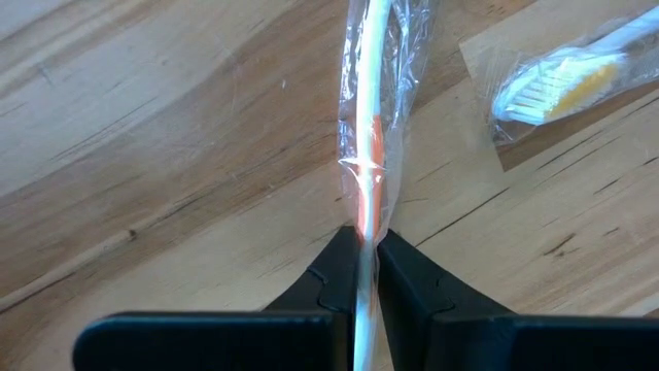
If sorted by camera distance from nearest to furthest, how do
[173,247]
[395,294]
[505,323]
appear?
[505,323] → [395,294] → [173,247]

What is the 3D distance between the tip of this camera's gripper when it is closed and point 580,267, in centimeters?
7.6

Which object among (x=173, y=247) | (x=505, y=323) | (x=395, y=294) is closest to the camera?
(x=505, y=323)

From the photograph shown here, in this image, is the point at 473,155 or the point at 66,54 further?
the point at 473,155

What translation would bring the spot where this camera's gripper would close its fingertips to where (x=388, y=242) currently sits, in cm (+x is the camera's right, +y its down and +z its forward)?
(0.5, -0.4, -2.0)

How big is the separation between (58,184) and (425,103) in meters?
0.096

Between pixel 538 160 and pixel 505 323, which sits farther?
pixel 538 160

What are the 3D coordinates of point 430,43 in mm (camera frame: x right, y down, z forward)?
(25, -36, 83)

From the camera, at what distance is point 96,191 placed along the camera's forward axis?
8.4 cm

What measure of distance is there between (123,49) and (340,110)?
0.052 metres

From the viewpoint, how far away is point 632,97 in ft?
0.315

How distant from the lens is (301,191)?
0.297 ft

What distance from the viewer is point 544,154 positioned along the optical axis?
9.8 cm

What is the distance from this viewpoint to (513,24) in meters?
0.085

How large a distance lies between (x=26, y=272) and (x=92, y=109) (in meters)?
0.049

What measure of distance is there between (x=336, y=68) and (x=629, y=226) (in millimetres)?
112

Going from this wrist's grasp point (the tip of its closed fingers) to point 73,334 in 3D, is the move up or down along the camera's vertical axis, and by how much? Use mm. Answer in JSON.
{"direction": "down", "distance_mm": 23}

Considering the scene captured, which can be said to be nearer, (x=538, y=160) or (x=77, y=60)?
(x=77, y=60)

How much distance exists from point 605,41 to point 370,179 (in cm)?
7.4

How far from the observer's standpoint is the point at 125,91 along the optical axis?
3.09 inches

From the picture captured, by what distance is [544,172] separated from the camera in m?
0.100

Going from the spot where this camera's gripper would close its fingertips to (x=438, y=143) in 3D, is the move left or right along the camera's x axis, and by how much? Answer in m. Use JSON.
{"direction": "right", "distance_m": 0.019}

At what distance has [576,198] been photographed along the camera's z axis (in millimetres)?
105

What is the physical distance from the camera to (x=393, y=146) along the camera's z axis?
0.296 feet

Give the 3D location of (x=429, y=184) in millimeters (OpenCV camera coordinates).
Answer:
(28, -1, 96)

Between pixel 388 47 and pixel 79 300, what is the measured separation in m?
0.108

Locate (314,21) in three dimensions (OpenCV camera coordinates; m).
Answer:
(-0.004, -0.040, 0.079)
